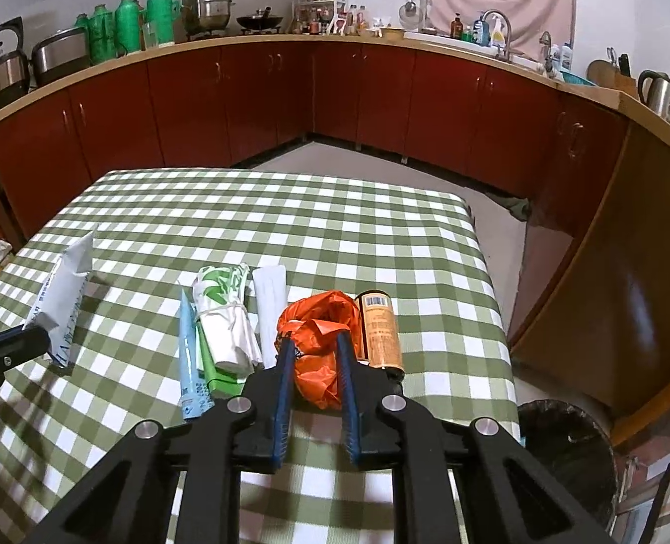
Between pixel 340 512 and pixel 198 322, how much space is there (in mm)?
121

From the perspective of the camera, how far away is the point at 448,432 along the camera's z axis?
0.234ft

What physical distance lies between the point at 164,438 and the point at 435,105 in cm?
174.0

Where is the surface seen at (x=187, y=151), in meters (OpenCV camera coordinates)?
(-0.658, -0.549, 1.191)

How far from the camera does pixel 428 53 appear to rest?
122.9 centimetres

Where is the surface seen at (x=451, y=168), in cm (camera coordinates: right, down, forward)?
(67.7, -59.3, 159.5)

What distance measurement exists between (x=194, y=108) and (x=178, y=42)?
0.55 meters

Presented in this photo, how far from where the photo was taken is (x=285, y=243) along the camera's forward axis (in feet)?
0.78

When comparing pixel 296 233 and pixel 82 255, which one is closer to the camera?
pixel 82 255

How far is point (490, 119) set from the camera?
1.29 m

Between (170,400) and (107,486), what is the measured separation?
10.4 centimetres

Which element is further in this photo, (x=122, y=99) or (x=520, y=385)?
(x=122, y=99)

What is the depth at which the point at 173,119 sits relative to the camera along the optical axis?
104.2cm

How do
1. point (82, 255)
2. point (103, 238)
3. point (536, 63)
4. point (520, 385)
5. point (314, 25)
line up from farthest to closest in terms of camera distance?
1. point (314, 25)
2. point (536, 63)
3. point (520, 385)
4. point (103, 238)
5. point (82, 255)

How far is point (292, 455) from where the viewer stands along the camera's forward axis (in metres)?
0.12

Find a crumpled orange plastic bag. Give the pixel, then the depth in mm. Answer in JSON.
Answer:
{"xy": [318, 334], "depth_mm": 123}

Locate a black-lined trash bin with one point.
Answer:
[564,453]

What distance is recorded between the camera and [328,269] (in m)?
0.22

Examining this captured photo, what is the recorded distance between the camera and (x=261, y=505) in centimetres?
10.3
